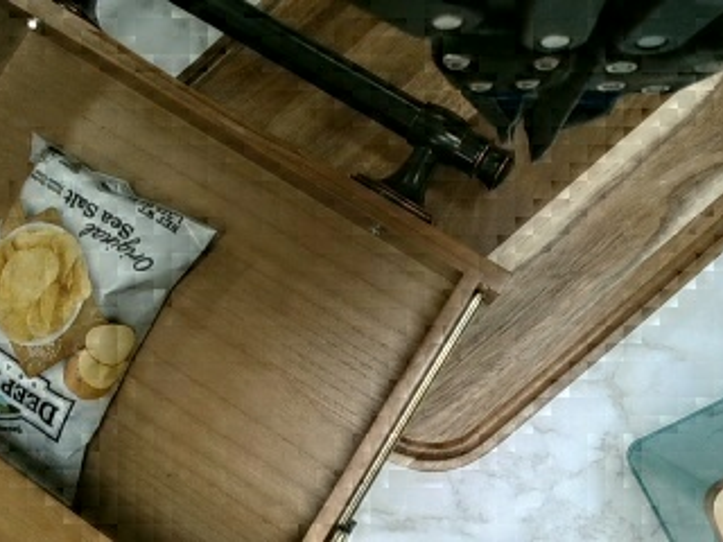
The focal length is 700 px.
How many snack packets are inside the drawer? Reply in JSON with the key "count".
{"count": 1}
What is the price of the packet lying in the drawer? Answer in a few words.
Can't tell from the photo
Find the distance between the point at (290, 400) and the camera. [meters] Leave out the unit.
0.423
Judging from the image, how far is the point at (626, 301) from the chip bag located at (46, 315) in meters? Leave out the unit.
0.342
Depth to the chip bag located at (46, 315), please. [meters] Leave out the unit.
0.408
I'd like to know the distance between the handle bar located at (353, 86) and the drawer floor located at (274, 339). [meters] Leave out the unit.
0.158
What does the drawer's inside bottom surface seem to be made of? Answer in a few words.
Wood or wood veneer
